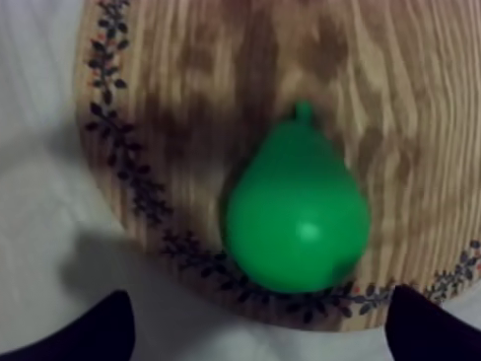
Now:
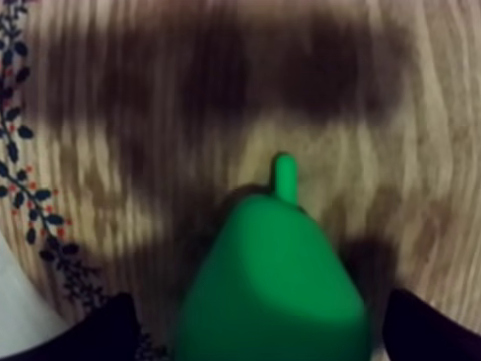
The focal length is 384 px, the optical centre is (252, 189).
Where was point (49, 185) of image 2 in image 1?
[134, 122]
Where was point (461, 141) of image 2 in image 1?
[422, 98]
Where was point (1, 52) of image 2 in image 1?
[106, 29]
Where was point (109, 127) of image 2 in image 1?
[183, 83]
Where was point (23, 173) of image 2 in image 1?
[113, 112]
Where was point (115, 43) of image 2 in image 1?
[190, 30]
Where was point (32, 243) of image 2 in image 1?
[112, 165]
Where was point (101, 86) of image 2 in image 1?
[180, 55]
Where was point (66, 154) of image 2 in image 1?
[150, 100]
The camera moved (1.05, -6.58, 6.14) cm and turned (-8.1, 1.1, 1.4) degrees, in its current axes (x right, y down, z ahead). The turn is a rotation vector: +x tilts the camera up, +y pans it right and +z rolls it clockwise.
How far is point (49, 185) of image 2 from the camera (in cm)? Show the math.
In image 1: (134, 122)
Lens distortion: too large to triangulate
Depth by eye ≈ 14.5 cm
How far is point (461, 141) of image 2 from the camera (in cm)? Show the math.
In image 1: (422, 98)
Lens distortion: too large to triangulate
Depth by eye ≈ 13.7 cm
